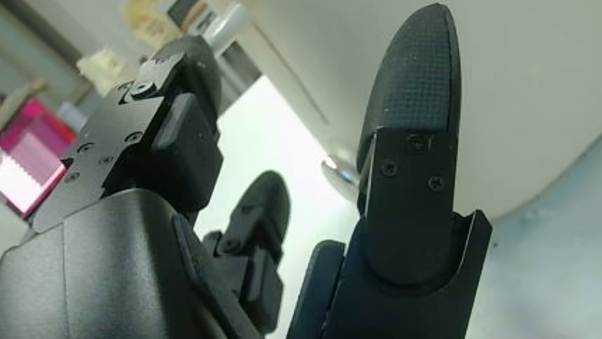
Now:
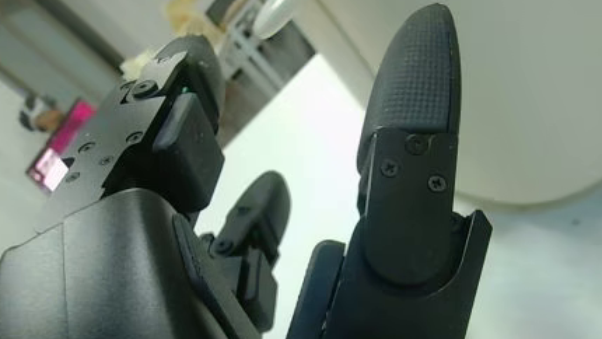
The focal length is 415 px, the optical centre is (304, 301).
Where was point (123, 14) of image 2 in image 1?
[82, 11]
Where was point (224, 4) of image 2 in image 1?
[186, 5]
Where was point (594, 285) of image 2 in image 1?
[510, 303]
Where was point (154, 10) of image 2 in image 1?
[114, 8]
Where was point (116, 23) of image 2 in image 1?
[74, 19]
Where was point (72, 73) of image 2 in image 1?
[25, 68]
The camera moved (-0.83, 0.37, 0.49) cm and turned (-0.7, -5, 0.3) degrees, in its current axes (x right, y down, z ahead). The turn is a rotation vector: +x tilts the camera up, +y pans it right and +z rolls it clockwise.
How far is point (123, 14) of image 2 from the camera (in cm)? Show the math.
Same point in image 1: (82, 11)
Lens distortion: small
Corrected for the turn = (82, 11) rotated by (0.7, 5, -0.3) degrees = (124, 17)
Shift in y = 17 - 14 = 3 px, too small to triangulate
Depth by eye ~ 238.2 cm
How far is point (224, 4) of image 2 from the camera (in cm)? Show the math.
Same point in image 1: (186, 5)
Lens distortion: small
Corrected for the turn = (186, 5) rotated by (0.7, 5, -0.3) degrees = (222, 4)
Shift in x = 222 - 224 = -2 px, too small to triangulate
Depth by eye ~ 170.7 cm
